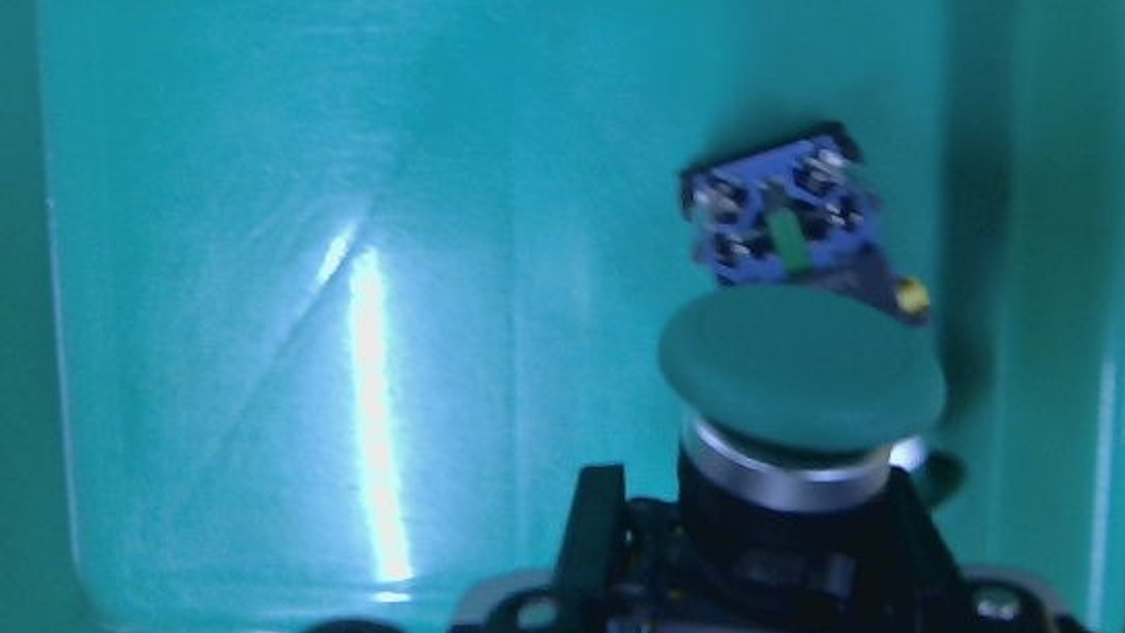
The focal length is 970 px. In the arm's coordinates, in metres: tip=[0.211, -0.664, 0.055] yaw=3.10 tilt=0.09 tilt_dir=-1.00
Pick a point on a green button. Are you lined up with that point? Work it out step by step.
Green button: pixel (791, 366)
Spot straight below the gripper: (739, 521)
Error right in the image ≈ 0.008 m
Error up in the image ≈ 0.030 m
Image right, in the arm's axes = (cos(yaw), sin(yaw)) = (cos(3.10), sin(3.10)) = (-0.999, 0.042)
Image up, in the arm's axes = (-sin(yaw), cos(yaw)) = (-0.042, -0.999)
Move = error right * image right + error up * image up = 0.008 * (-0.999, 0.042) + 0.030 * (-0.042, -0.999) = (-0.009, -0.030) m
Goal = tip + move = (0.211, -0.664) + (-0.009, -0.030) = (0.202, -0.694) m
Length of the move = sqrt((-0.009)^2 + (-0.030)^2) = 0.031 m
Lined up (within 0.02 m)? 0.031 >= 0.02, so no
